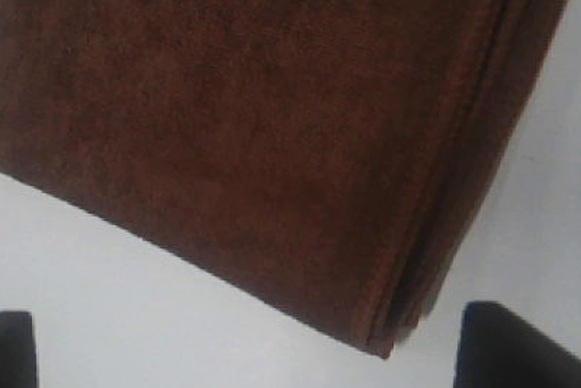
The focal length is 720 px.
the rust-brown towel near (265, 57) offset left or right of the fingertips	Right: 1.0 centimeters
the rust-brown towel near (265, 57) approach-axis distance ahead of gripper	12.0 centimeters
